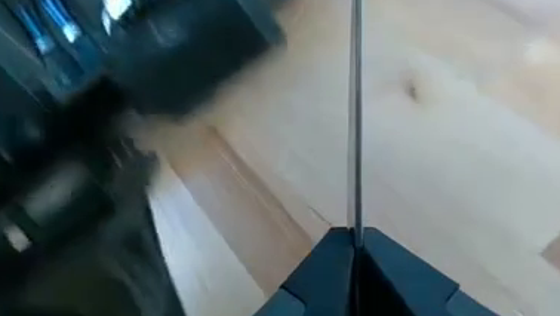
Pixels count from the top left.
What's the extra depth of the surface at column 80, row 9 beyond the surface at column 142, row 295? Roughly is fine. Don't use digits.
two hundred six millimetres

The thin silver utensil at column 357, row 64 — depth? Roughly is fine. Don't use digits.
two hundred forty-seven millimetres

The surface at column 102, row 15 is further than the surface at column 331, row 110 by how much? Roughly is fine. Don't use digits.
eighty-five millimetres

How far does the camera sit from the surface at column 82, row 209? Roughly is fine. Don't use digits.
one hundred nineteen millimetres

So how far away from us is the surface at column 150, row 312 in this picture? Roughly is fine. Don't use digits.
one hundred thirty-one millimetres

